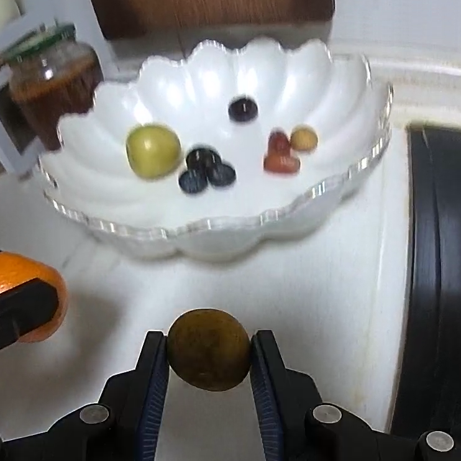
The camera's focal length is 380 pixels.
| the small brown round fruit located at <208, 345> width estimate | 2.5 centimeters |
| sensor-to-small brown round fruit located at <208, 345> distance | 10.8 centimeters |
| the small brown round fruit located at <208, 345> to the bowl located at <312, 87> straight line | 31.1 centimeters |
